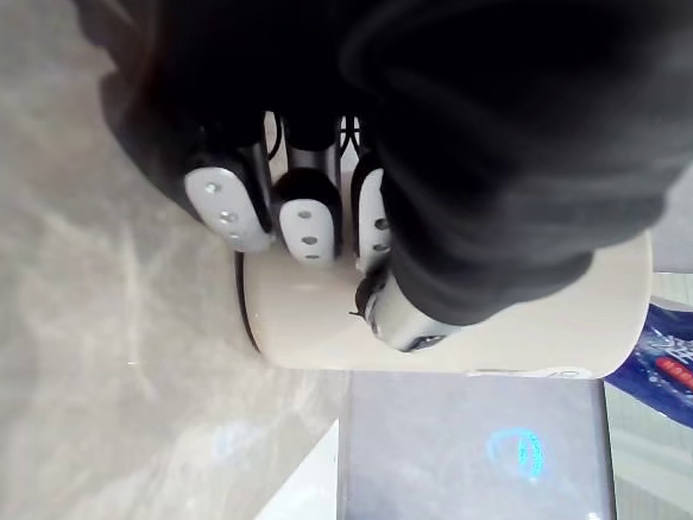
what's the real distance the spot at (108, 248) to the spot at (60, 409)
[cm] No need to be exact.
3
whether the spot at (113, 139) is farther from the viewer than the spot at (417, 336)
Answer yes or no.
no
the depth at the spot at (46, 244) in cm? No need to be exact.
7
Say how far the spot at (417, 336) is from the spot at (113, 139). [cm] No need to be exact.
9
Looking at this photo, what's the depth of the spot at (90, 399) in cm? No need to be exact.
8
